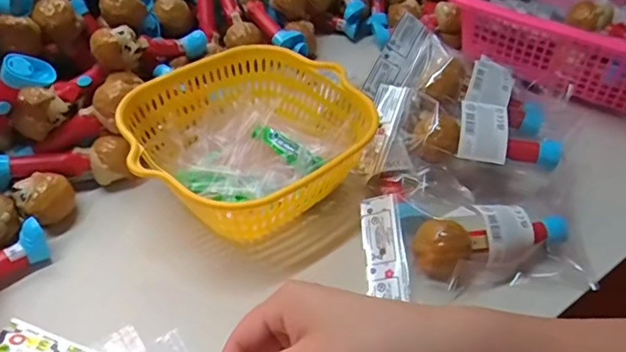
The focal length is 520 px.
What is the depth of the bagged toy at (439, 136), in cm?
47.3
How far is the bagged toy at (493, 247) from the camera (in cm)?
42.1
